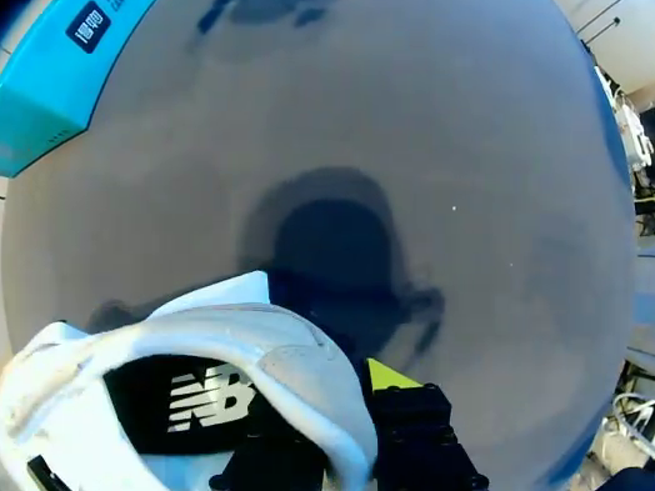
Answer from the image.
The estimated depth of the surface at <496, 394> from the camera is 15.2 cm.
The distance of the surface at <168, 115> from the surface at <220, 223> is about 11.0 cm.
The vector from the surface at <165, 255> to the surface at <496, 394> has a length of 27.0 cm.
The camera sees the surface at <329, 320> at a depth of 15.7 cm.
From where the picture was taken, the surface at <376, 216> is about 16.0 cm away.
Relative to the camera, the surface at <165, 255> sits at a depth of 16.2 cm.
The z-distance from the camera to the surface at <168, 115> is 16.7 cm.
